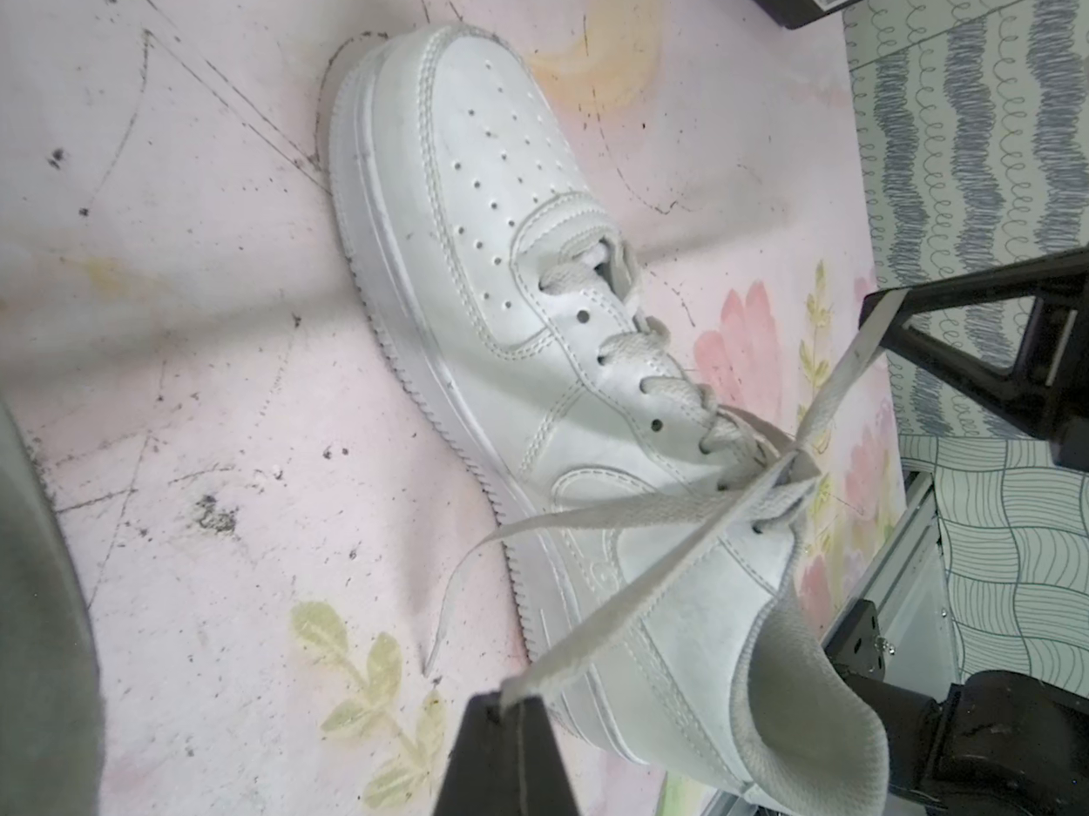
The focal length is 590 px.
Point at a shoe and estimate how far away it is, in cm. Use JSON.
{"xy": [648, 489], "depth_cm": 17.8}
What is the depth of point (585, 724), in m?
0.230
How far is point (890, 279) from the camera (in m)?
0.598
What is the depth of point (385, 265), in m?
0.189
